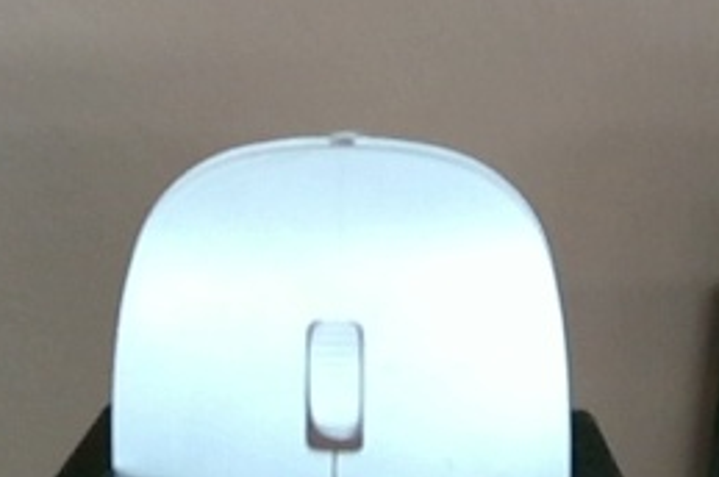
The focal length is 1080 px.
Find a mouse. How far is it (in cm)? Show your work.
Position in the image: (342, 350)
Endpoints: (112, 439), (567, 439)
Apparent size = 567 − 112 = 455 px
Real size ≈ 5.8 cm
Depth = focal length × real size ÷ apparent size = 1080 × 5.8 ÷ 455 = 13.8 cm
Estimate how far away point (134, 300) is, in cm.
13.7
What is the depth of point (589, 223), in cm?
26.9
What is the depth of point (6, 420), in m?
0.276
